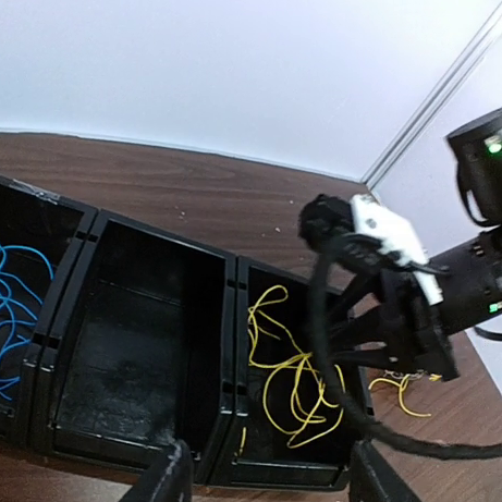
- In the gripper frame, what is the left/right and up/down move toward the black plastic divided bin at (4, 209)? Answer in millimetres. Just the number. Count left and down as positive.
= [+218, -31]
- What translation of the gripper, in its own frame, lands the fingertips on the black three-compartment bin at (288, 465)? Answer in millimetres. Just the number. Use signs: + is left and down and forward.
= [-13, +144, +100]
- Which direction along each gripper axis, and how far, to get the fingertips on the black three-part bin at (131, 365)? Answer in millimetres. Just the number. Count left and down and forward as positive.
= [+115, +101, +160]
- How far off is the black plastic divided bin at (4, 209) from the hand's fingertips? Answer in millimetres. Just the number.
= 283
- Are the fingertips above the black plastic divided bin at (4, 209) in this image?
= no
